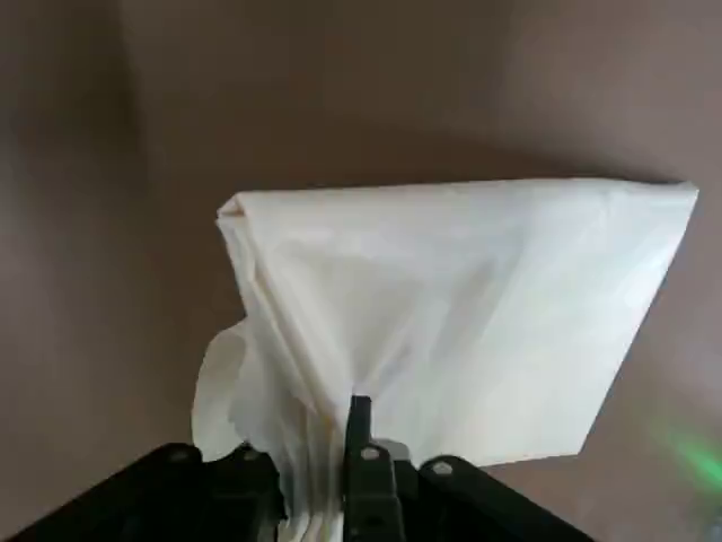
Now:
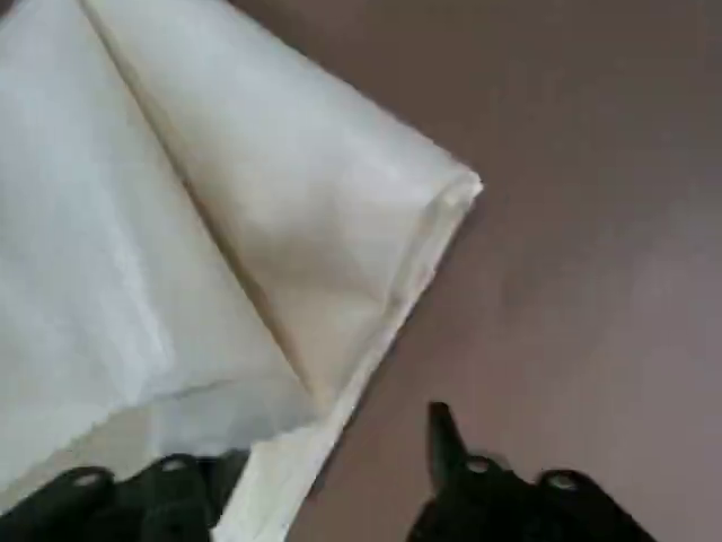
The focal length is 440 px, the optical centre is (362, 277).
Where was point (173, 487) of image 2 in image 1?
on the gripper
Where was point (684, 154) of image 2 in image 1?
out of view
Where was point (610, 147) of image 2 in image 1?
out of view
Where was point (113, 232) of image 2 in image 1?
[571, 312]
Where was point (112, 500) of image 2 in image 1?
on the gripper
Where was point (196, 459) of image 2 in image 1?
on the gripper
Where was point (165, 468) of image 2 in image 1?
on the gripper
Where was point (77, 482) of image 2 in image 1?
on the gripper
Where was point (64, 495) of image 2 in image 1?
on the gripper
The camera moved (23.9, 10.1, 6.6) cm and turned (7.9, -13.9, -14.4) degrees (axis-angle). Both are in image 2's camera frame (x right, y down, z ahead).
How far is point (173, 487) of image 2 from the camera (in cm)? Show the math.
Same point in image 1: it moves with the camera, so can't triangulate
Depth ≈ 9.5 cm
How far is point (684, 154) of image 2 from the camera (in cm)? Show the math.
Same point in image 1: out of view, so can't triangulate
Depth ≈ 17.6 cm
